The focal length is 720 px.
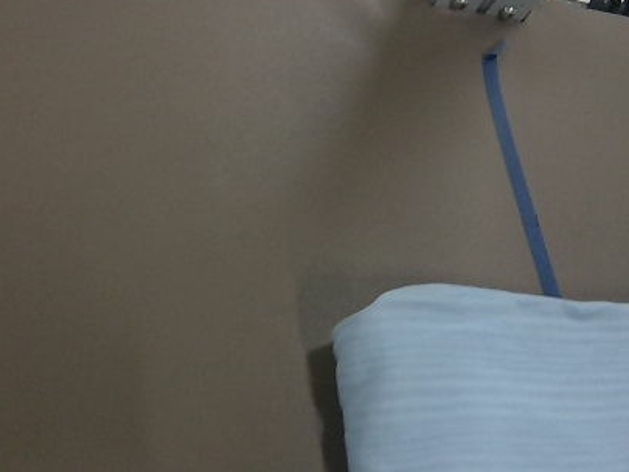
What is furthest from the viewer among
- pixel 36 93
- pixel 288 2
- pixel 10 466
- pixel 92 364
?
pixel 288 2

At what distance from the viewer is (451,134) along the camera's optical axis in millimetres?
370

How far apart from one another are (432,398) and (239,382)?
0.242 ft

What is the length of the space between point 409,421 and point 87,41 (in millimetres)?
210

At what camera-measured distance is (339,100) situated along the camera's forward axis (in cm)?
35.3

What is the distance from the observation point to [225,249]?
293mm

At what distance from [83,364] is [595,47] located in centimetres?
36.1

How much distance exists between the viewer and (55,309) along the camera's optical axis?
0.842 feet

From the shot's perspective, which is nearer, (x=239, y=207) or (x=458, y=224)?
(x=239, y=207)

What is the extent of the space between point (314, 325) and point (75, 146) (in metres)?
0.12

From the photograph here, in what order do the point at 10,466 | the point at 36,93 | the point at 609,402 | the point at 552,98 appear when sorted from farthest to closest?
the point at 552,98 → the point at 609,402 → the point at 36,93 → the point at 10,466

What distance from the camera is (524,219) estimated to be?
14.25 inches

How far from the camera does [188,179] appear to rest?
301 mm

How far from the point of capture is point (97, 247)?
0.27 meters

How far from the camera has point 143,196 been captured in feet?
0.95

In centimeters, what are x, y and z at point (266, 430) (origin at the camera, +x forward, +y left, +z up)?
(26.7, 1.8, -7.2)

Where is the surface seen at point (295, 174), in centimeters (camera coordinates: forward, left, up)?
(32.3, 0.8, 2.8)

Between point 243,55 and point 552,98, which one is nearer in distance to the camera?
point 243,55

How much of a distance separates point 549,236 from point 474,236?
0.04m

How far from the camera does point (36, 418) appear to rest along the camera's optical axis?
23.8cm

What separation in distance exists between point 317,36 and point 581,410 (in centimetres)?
21.6

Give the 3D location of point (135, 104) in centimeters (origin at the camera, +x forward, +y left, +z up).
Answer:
(30.8, 7.7, 5.7)

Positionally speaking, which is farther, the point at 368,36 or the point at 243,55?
the point at 368,36
